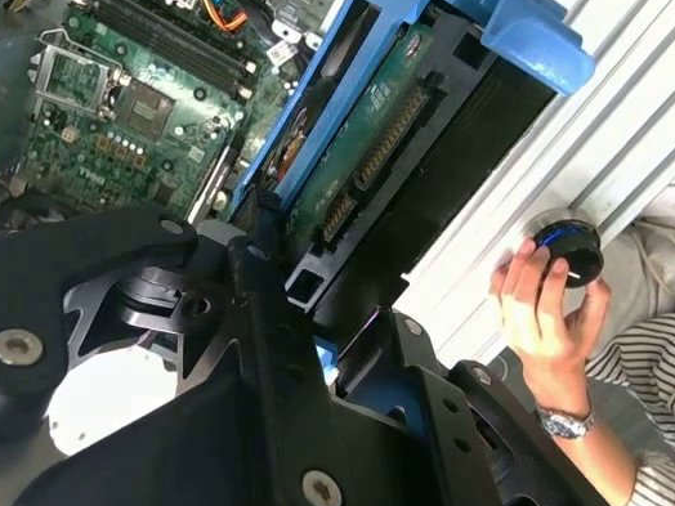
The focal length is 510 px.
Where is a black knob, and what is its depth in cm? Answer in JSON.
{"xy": [566, 232], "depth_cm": 47.0}
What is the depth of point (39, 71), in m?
0.420
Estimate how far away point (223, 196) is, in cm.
48.3
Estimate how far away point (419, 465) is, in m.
0.083
